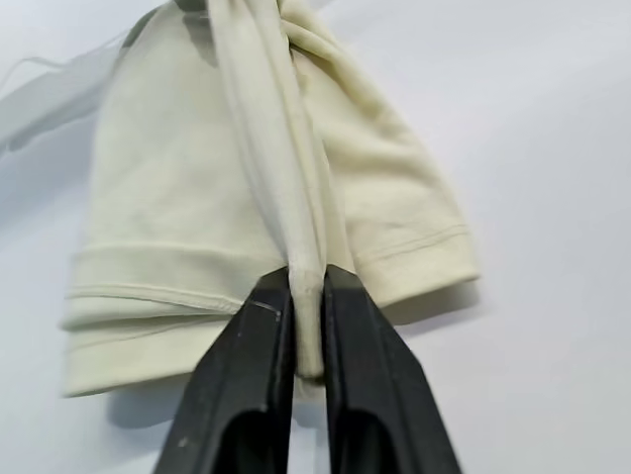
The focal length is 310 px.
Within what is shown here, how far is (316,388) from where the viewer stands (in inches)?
2.98

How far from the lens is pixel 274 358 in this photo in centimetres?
6.1

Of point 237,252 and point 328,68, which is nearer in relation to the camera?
point 237,252

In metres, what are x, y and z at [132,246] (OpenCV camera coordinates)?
(-0.072, 0.004, 0.121)

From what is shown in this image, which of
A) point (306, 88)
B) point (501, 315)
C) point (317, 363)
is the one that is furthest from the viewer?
point (306, 88)

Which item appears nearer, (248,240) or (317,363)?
(317,363)

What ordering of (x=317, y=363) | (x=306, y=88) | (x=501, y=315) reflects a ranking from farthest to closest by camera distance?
(x=306, y=88), (x=501, y=315), (x=317, y=363)

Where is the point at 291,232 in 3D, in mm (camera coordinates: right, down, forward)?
(-7, -1, 89)

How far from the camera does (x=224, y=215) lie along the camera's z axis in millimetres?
118

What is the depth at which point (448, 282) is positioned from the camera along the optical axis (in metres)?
0.10

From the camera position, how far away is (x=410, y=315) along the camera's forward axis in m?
0.10

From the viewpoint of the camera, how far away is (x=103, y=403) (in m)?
0.12

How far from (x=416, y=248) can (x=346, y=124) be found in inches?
2.35

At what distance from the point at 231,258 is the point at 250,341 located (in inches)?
1.99

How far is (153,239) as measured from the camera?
0.397 ft

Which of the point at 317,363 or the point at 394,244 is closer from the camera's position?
the point at 317,363

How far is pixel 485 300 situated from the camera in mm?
101

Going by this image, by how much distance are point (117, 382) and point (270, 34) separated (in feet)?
0.49

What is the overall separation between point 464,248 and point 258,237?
7.2 centimetres

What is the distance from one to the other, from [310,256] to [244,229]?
0.125 feet

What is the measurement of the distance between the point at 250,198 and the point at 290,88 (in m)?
0.05

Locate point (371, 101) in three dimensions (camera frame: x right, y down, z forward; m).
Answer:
(0.024, -0.057, 0.134)

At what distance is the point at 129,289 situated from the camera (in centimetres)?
11.2
